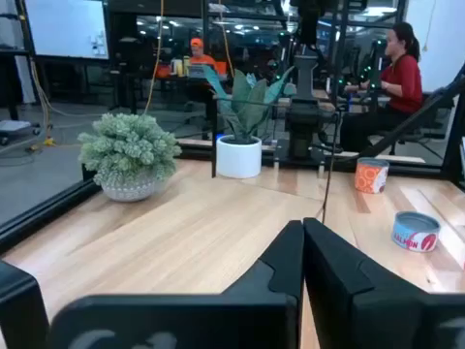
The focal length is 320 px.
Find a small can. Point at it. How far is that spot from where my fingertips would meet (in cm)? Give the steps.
Where the fingertips would meet: pixel (301, 233), depth ≈ 11.0 cm
Small can: pixel (371, 171), depth ≈ 62.8 cm
Forward = object depth - fingertip depth = 62.8 - 11.0 = 51.8 cm
Right of the fingertips ≈ 18.8 cm
Down from the fingertips ≈ -3.3 cm
Total distance = sqrt(forward^2 + right^2 + down^2) = sqrt(51.8^2 + 18.8^2 + (-3.3)^2) = 55.2 cm
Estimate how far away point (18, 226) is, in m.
0.402
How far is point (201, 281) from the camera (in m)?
0.289
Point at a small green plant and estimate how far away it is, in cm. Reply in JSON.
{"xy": [130, 149], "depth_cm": 47.0}
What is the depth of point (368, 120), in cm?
235.5
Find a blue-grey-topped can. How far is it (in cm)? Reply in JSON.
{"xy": [417, 227], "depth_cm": 44.8}
